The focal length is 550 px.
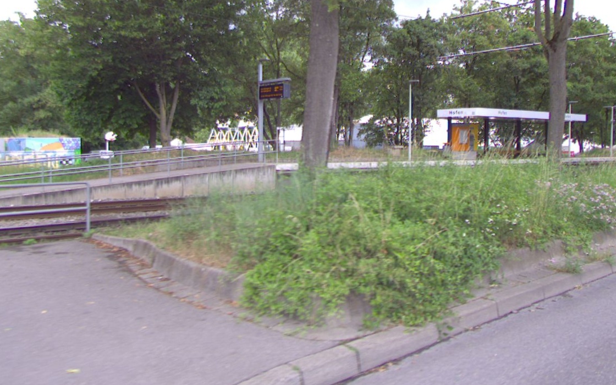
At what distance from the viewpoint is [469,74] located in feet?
117

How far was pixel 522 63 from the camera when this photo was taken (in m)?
37.7

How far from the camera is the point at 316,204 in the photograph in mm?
5367

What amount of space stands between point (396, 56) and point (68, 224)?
27556 millimetres

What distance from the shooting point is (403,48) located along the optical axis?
114 feet

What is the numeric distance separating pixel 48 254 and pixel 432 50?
27.8 meters

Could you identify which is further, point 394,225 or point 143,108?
point 143,108

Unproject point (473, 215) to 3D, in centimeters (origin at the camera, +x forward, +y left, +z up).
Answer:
(646, -192, -25)

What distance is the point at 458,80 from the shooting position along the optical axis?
35.8 m

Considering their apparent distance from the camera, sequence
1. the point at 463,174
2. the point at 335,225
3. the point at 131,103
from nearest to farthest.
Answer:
the point at 335,225
the point at 463,174
the point at 131,103

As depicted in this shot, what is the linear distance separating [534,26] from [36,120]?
43683 millimetres

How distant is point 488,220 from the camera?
6.26 metres

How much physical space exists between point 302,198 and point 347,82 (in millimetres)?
21605

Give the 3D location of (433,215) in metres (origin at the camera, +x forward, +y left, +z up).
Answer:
(5.88, -1.32, -0.23)

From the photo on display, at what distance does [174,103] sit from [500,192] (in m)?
17.8

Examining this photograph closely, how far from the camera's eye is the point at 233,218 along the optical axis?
5.86m

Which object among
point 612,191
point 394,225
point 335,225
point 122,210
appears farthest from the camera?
point 122,210

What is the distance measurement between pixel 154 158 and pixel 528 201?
1587cm

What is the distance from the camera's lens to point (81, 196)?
16.2 m

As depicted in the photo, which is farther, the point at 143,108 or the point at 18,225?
the point at 143,108

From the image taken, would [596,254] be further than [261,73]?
No

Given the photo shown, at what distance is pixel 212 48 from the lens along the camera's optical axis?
26155 millimetres

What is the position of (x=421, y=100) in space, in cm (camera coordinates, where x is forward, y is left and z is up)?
(3361, -692, 549)
